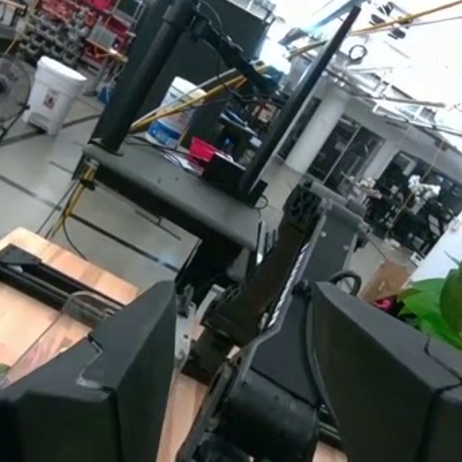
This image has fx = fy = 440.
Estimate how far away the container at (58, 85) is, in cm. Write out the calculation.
Physical size: about 56.9 cm
Opposite edges: (33, 124), (65, 66)
Apparent size = sqrt((65 - 33)^2 + (124 - 66)^2) = 66 px
Distance from the camera = focal length * physical size / apparent size = 440 * 56.9 / 66 = 379.3 cm
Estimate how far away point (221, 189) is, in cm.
124.5
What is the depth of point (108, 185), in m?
1.03
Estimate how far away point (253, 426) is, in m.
0.28
